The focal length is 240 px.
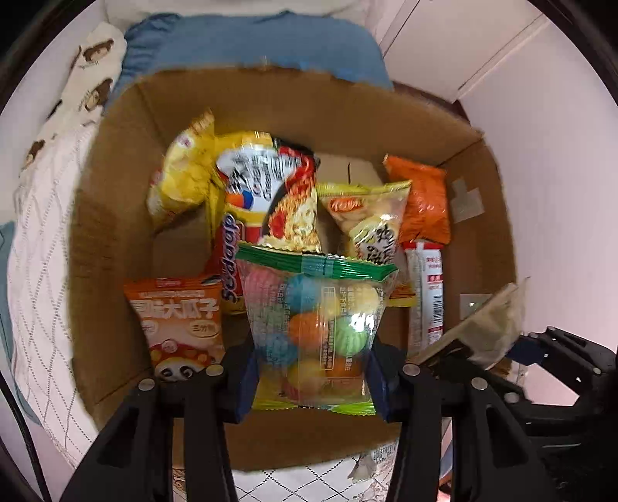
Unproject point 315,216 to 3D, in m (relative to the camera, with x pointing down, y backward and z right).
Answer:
(-0.039, -0.195, 0.004)

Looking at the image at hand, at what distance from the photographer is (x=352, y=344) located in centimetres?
8.8

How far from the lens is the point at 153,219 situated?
17.1 cm

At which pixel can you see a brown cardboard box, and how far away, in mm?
(115, 216), 126 mm

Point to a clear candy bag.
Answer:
[315,336]

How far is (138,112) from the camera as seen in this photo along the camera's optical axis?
12.0 cm

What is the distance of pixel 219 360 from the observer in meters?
0.161

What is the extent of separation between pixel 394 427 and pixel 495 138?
2101mm

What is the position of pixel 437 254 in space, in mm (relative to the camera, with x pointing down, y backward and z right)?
(-10, -249, 147)

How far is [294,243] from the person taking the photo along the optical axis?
7.21 inches

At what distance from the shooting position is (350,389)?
0.090 metres

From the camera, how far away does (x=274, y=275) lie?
0.091 metres

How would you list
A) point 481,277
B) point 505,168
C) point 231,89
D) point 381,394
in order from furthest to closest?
1. point 505,168
2. point 481,277
3. point 231,89
4. point 381,394

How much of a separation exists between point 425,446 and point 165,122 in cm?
25.3

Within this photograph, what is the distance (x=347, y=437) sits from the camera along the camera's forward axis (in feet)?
0.409

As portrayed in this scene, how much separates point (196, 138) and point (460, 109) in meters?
2.371

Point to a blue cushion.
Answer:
(247,42)

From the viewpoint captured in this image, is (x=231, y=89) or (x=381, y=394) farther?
(x=231, y=89)

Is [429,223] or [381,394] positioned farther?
[429,223]

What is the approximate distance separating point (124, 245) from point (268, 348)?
14.5cm
